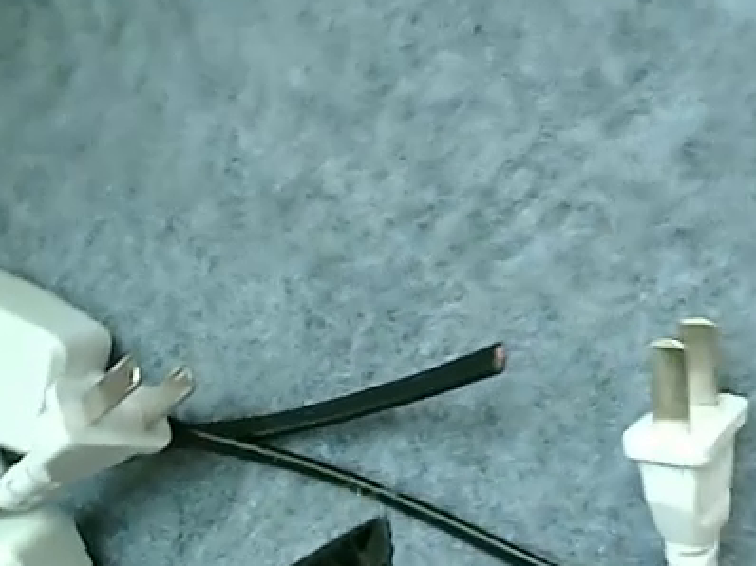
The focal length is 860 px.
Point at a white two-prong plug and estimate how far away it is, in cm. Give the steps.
Position in the image: (682, 445)
Edges: (634, 461), (730, 477)
Apparent size = sqrt((730 - 634)**2 + (477 - 461)**2) = 97 px
Actual size ~ 1.8 cm
Distance = focal length * actual size / apparent size = 860 * 1.8 / 97 = 16.0 cm
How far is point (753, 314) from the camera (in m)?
0.148
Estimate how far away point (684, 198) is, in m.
0.145
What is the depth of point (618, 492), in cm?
16.3
